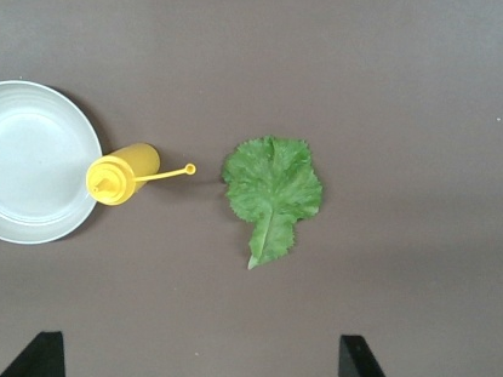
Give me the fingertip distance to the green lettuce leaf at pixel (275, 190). approx 0.414 m
